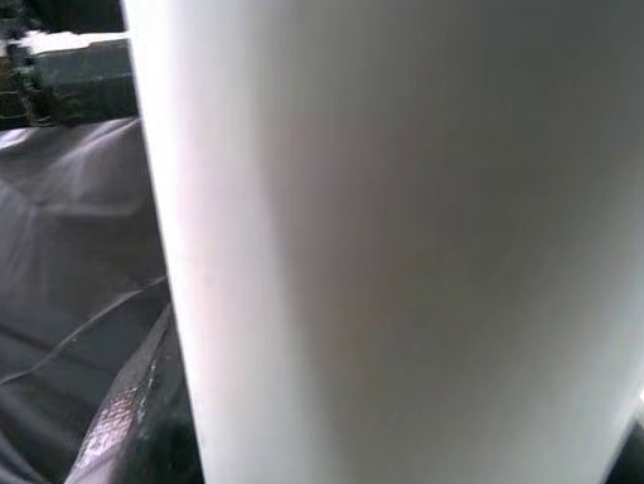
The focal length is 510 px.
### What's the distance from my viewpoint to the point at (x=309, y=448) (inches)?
about 2.5 in

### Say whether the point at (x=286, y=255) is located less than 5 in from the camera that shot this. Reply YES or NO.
YES

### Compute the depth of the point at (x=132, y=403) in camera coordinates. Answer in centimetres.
about 6.4 cm

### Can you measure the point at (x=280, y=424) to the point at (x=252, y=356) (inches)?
about 0.4 in

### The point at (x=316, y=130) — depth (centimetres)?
about 4.9 cm

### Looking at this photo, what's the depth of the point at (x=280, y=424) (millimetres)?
about 64 mm

